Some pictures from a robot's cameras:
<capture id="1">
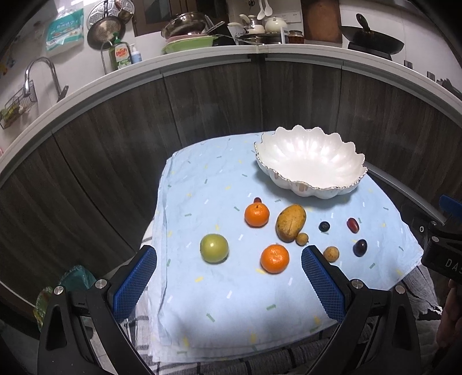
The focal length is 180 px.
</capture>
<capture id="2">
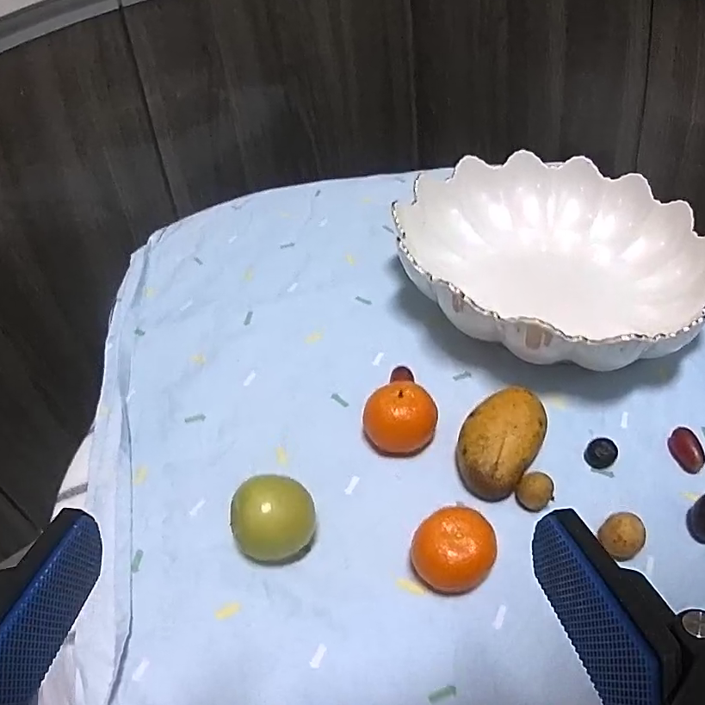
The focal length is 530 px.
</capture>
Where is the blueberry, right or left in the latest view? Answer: right
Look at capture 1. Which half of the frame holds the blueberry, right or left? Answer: right
